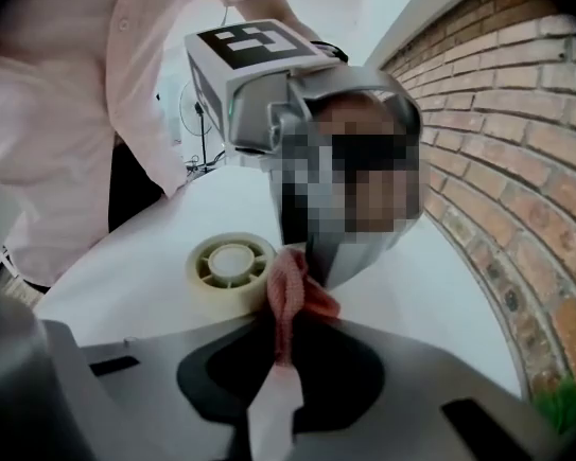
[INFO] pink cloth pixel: (x=292, y=291)
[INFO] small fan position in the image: Not found.
